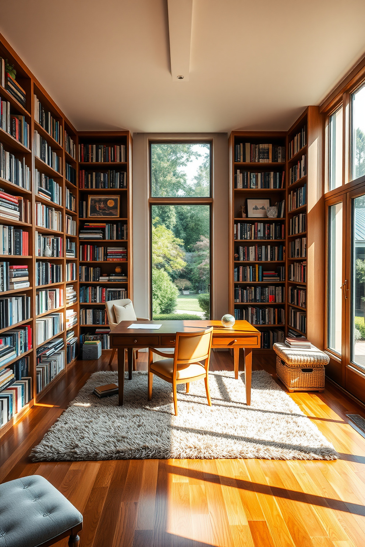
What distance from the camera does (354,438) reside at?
8.81 ft

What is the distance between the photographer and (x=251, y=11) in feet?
8.46

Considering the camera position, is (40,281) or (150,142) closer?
(40,281)

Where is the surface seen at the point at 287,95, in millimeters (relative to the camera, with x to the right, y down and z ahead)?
(1259, -2140, 3920)

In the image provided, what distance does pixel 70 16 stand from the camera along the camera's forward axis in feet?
8.63

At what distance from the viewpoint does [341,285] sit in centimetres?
375

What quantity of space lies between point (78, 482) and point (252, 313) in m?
3.58

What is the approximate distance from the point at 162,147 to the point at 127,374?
141 inches

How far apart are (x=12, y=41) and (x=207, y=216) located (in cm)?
335

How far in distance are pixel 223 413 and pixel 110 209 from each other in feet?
11.3

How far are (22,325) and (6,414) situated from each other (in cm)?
87

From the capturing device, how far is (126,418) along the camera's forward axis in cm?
293

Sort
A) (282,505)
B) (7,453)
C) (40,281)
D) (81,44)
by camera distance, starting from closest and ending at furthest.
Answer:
(282,505) < (7,453) < (81,44) < (40,281)

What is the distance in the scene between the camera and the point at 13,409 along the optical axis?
2910mm

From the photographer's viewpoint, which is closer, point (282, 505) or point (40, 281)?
point (282, 505)

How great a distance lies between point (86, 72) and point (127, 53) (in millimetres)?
571

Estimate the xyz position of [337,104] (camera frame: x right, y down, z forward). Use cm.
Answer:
(181, -199, 382)

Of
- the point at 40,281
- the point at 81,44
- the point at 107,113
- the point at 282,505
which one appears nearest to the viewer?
the point at 282,505

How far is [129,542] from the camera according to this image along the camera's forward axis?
1.69 metres

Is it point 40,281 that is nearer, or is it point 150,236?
point 40,281

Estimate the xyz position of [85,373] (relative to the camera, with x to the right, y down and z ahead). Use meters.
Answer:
(-1.26, 1.30, 4.22)

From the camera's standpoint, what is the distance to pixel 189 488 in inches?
82.7

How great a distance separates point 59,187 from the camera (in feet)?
13.9
